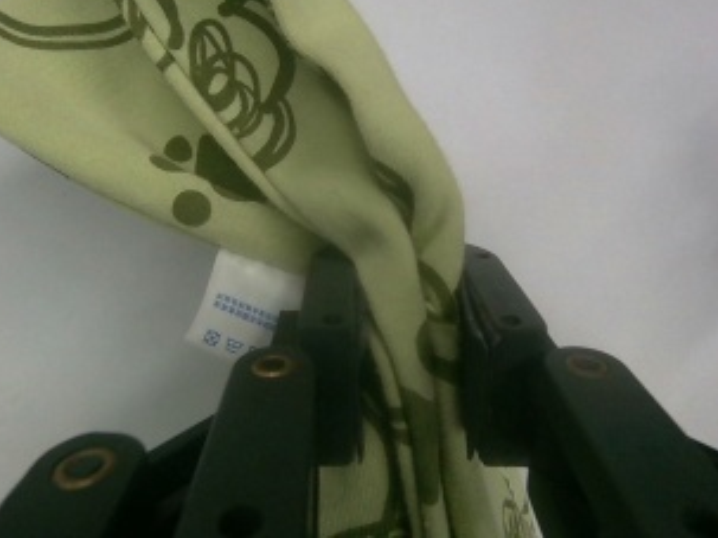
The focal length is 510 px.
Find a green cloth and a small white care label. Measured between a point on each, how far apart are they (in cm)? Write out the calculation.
Green cloth: pixel (195, 86), depth: about 8.4 cm
Small white care label: pixel (252, 292), depth: about 11.3 cm
Gap across the image: about 3.6 cm
Depth gap = 11.3 - 8.4 = 2.9 cm
Straight-line distance = sqrt(gap across the image^2 + depth gap^2) = sqrt(3.6^2 + 2.9^2) = 4.6 cm
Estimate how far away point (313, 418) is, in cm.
6.4
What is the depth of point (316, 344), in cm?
7.7
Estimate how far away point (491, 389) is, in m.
0.078
